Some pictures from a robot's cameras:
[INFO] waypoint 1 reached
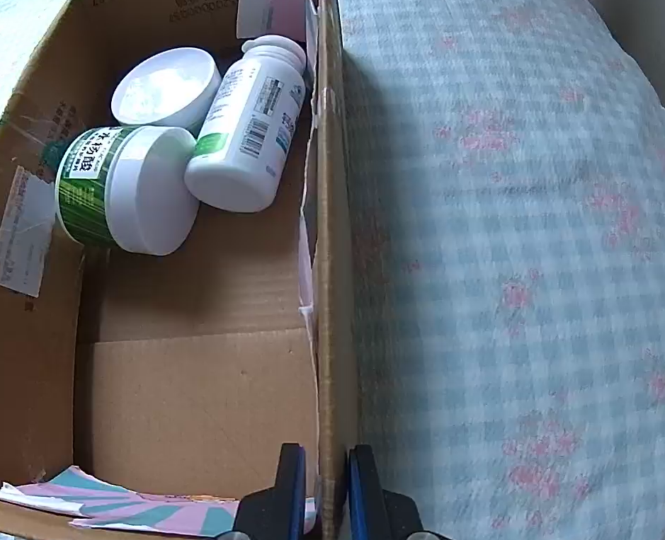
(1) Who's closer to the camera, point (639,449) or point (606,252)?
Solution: Point (639,449)
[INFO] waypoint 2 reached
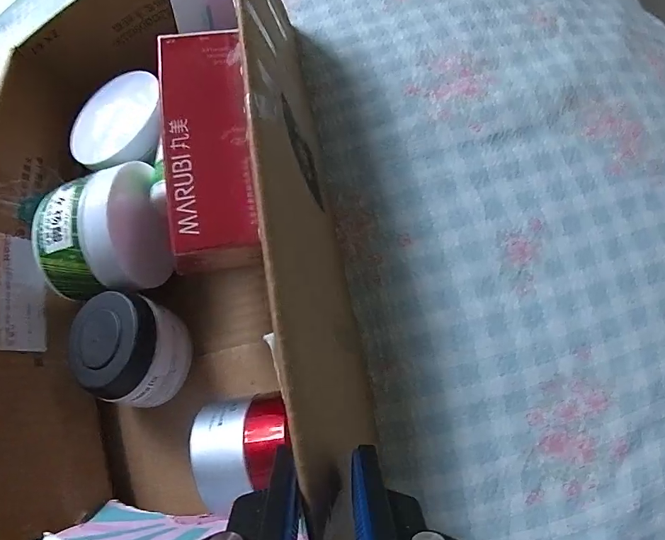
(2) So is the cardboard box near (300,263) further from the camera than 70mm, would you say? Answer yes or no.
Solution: Yes
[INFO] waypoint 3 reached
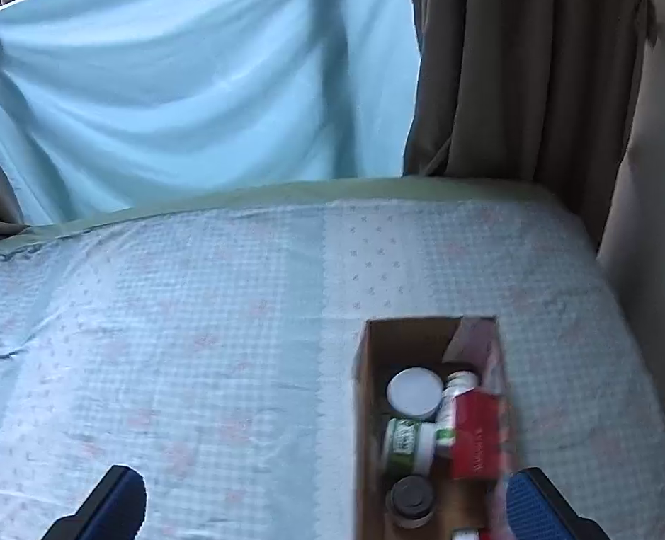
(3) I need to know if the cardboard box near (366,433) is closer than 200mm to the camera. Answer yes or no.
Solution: No
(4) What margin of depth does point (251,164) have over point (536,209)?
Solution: Approx. 352mm
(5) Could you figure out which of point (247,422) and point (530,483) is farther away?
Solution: Point (247,422)
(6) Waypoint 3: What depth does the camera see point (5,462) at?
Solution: Approx. 528mm
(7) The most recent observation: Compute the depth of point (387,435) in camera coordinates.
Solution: Approx. 455mm
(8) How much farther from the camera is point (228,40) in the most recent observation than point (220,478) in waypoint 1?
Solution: 714mm
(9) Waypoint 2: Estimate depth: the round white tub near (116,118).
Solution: Approx. 229mm
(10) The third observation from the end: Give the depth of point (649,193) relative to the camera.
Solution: Approx. 241mm
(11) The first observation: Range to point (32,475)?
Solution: Approx. 168mm
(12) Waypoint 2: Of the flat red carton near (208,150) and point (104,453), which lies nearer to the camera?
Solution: The flat red carton near (208,150)
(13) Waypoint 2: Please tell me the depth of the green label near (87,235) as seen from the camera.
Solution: Approx. 189mm
